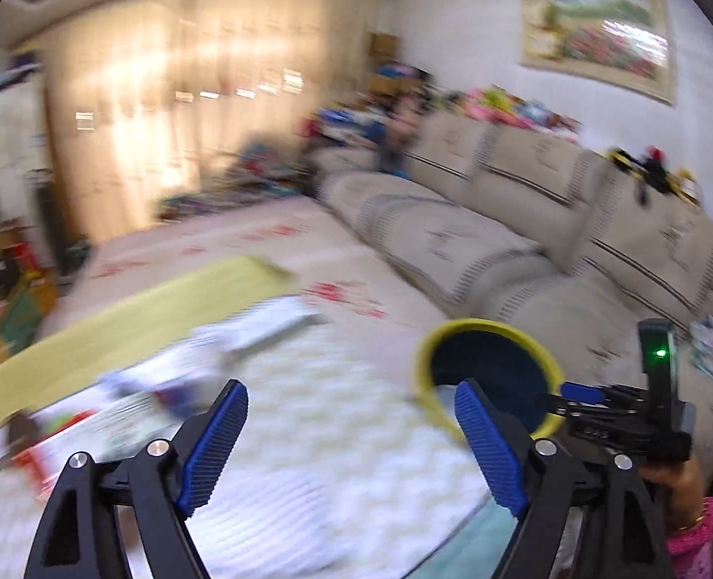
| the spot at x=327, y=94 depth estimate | 2.42 metres |
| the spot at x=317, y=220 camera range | 2.02 metres |
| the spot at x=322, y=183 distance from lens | 2.08 metres |
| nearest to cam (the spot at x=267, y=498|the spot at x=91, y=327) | the spot at x=267, y=498 |
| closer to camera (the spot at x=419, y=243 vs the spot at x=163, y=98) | the spot at x=419, y=243 |
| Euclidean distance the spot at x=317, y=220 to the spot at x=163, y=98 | 1.77 metres |
